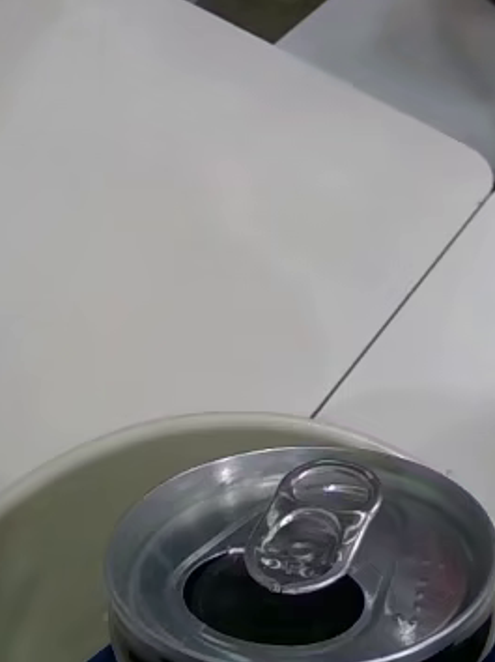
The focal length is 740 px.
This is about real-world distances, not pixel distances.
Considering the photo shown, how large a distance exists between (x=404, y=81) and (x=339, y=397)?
1.620 m

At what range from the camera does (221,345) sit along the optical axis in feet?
1.757

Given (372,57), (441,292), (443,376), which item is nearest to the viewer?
(443,376)

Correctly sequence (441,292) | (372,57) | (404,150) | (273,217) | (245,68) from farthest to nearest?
(372,57) → (245,68) → (404,150) → (273,217) → (441,292)

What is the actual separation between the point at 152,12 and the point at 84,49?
0.082 meters

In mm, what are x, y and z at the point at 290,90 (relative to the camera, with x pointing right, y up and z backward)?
(40, 213, -684)

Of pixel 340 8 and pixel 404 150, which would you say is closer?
pixel 404 150

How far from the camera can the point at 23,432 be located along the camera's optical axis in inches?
19.64

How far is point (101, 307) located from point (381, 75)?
5.264 ft

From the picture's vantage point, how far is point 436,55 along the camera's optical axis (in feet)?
6.537

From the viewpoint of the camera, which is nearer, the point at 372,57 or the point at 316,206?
the point at 316,206

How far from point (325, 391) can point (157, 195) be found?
0.725ft

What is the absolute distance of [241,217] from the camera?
1.971ft

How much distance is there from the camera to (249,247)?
584mm

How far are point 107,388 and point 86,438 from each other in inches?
1.55

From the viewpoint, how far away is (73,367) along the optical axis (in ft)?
1.730

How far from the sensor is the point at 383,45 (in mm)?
2023

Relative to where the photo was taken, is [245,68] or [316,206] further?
[245,68]

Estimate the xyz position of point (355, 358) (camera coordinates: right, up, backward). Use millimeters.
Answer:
(78, -20, -526)

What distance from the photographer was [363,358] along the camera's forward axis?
1.724 ft

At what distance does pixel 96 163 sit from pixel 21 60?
147 millimetres

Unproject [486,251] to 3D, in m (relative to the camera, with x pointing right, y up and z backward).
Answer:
(0.190, 0.063, -0.578)

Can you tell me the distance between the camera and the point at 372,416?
0.498 meters
